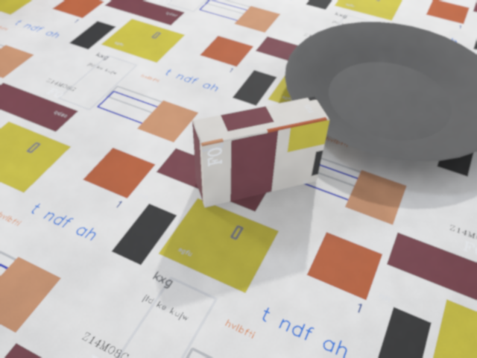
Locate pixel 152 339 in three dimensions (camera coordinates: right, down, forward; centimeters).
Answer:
(-5.1, 9.5, 29.3)

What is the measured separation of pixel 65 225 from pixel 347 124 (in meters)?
0.235

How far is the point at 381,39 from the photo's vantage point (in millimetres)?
481

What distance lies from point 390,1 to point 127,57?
301mm

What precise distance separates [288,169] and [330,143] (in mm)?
66

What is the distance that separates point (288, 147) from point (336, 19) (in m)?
0.253

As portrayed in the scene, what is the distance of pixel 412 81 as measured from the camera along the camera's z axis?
0.455 meters

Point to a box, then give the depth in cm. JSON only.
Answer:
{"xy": [258, 150], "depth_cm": 33.1}

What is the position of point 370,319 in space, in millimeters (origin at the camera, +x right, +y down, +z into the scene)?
(81, 86, 305)

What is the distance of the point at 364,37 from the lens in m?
0.480

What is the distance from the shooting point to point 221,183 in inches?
13.56

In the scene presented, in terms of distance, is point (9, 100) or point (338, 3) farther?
point (338, 3)

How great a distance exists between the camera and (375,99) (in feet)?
1.434

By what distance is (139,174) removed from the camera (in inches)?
14.90

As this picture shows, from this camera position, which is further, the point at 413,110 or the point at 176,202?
the point at 413,110

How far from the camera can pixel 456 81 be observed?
17.63 inches

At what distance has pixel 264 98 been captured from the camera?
1.448ft

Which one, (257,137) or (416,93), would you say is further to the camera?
(416,93)
